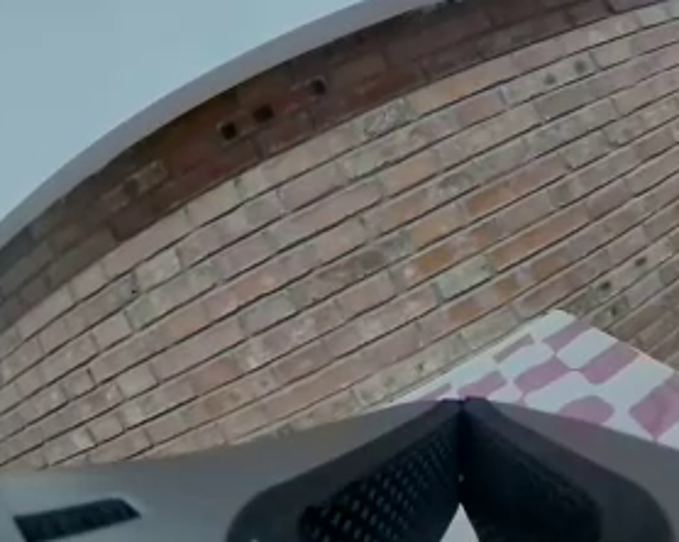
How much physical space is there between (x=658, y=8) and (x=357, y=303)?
1.00 m

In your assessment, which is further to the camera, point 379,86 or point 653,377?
point 379,86

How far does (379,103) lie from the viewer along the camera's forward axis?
66.6cm

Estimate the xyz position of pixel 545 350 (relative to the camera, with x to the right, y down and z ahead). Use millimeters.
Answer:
(333, 143, 549)

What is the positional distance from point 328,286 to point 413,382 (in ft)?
0.82

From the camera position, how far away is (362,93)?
66.8 centimetres

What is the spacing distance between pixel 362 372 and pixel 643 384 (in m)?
0.51

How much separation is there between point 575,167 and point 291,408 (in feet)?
2.50

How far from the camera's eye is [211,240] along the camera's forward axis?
75.0 centimetres

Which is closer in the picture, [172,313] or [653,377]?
[653,377]

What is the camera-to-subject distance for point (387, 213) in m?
0.69

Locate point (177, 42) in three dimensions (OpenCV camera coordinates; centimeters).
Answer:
(-29.8, -36.6, 57.8)

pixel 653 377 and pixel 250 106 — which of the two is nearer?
pixel 653 377

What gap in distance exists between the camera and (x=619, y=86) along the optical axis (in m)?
0.57

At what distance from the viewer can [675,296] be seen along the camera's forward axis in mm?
614

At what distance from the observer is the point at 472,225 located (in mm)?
667

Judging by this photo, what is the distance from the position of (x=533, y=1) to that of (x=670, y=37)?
1.235 feet

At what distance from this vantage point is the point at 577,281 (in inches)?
25.50

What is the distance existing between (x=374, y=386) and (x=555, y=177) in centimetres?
55.9

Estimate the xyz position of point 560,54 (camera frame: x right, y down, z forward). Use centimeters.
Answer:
(43.3, -45.5, 59.0)

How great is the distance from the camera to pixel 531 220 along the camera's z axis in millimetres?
648
